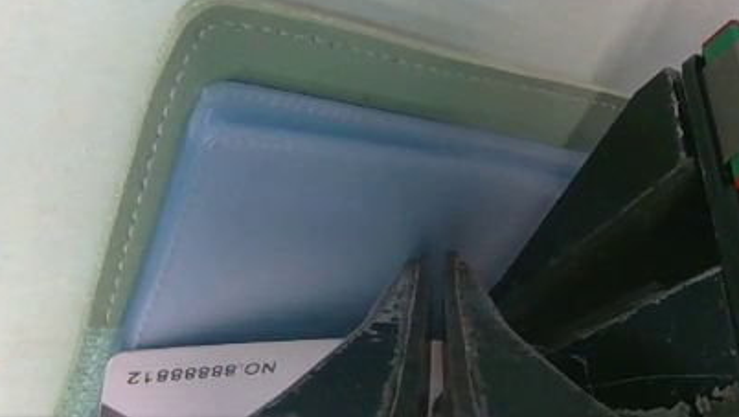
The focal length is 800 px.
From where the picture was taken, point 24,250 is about 12.5 cm away.
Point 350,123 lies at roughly 12.9 cm from the camera.
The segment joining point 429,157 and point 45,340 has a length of 7.0 cm.
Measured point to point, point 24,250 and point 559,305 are 8.8 cm apart.
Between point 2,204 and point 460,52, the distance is 7.7 cm.
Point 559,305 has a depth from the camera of 14.0 cm.
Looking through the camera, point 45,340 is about 13.5 cm away.
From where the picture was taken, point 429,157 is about 13.8 cm away.
